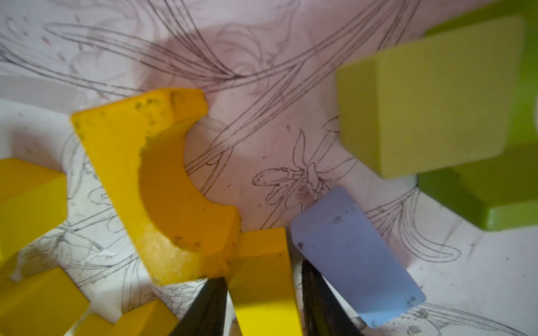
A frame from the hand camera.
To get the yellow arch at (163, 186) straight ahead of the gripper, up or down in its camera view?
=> Up.
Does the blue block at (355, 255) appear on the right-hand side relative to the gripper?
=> Yes.
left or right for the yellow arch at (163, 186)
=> Left.
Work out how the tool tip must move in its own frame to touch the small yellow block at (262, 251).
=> 1 millimeter left, 20 millimeters up, 5 millimeters back.
